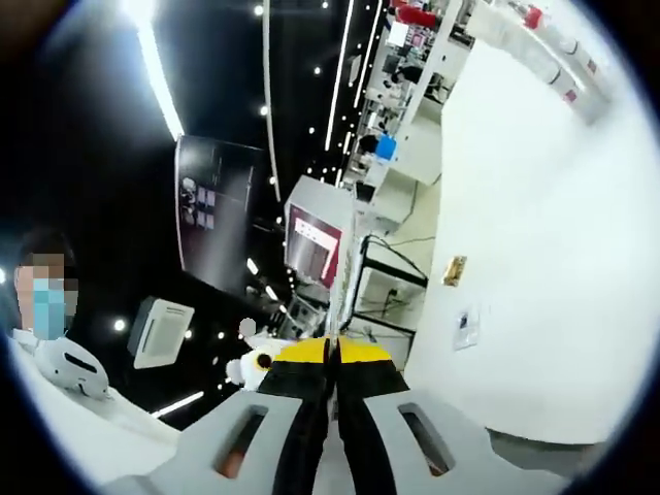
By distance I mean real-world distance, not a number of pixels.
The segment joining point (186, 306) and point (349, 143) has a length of 569 cm.
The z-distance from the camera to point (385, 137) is 288 cm.
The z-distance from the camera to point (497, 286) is 25 cm.
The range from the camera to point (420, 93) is 203 cm.
